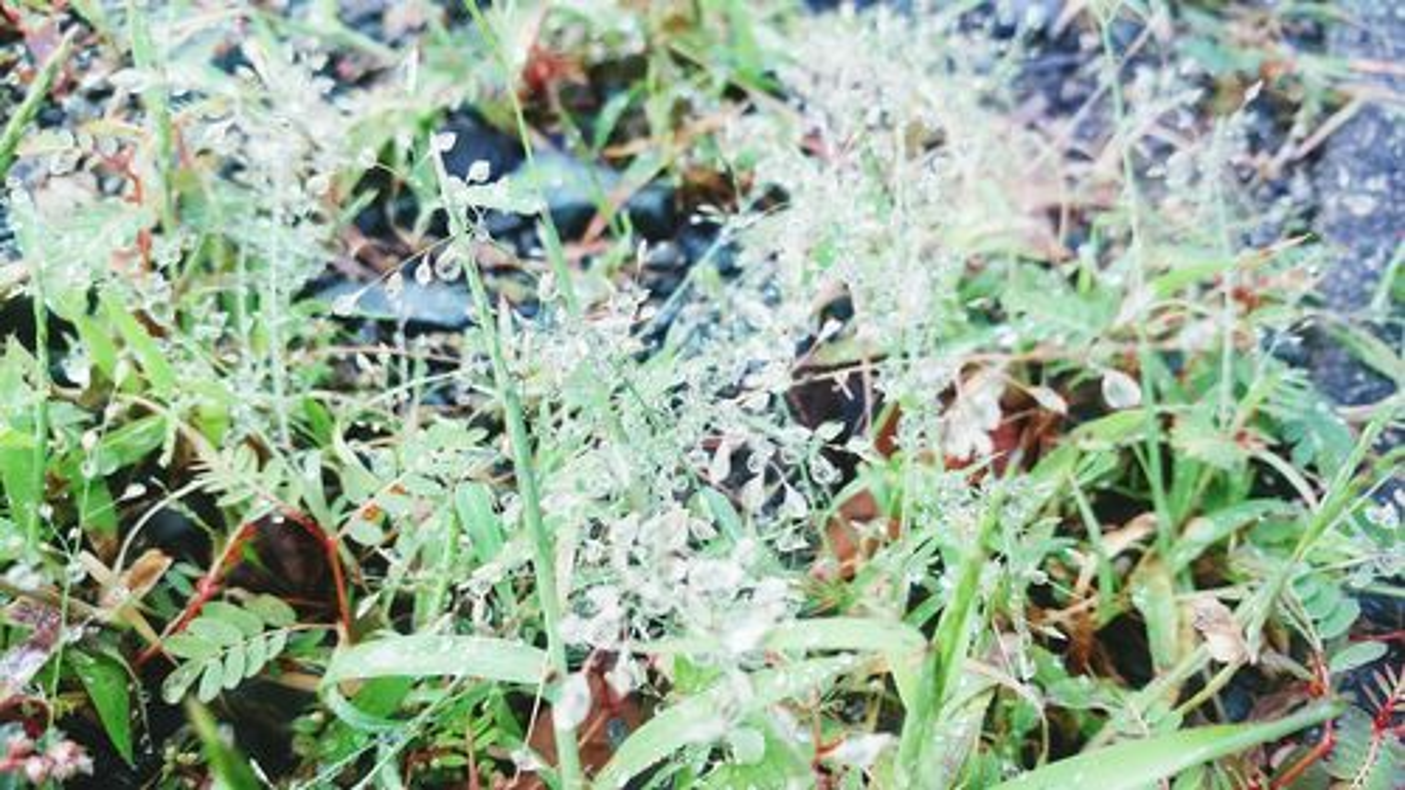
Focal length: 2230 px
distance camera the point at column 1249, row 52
Close to 74.4 cm.

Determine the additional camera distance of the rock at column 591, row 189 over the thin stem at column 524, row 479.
About 24.8 cm.

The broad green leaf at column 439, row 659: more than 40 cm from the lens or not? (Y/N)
Y

